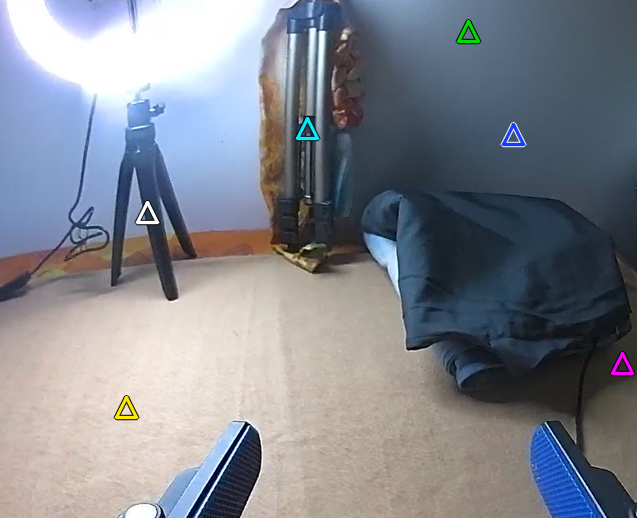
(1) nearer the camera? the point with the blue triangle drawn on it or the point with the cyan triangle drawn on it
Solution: the point with the cyan triangle drawn on it
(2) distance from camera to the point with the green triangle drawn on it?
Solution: 43.7 centimeters
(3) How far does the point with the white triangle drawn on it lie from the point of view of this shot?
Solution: 37.6 centimeters
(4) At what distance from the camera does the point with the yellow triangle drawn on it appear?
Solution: 28.2 centimeters
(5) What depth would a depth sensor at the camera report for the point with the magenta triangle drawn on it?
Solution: 33.4 centimeters
